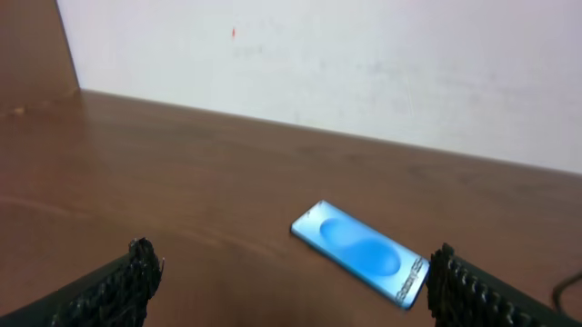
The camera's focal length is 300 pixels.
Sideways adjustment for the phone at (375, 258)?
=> right by 9.4 cm
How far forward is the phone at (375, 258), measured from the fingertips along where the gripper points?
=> 18.6 cm
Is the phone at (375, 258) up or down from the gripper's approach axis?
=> down
